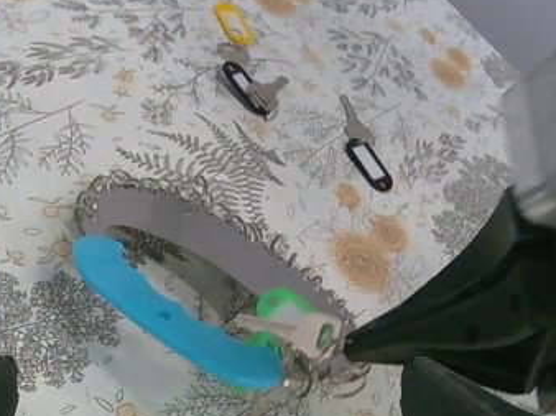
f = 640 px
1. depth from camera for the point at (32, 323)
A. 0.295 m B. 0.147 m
A.
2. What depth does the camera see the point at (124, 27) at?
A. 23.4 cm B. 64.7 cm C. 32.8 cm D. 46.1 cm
D.
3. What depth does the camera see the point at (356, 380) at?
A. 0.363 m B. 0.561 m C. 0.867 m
A.
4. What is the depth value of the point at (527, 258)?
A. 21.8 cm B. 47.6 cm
A.
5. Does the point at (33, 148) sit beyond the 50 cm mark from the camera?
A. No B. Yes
A.
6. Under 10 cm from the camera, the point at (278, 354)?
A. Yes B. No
B.
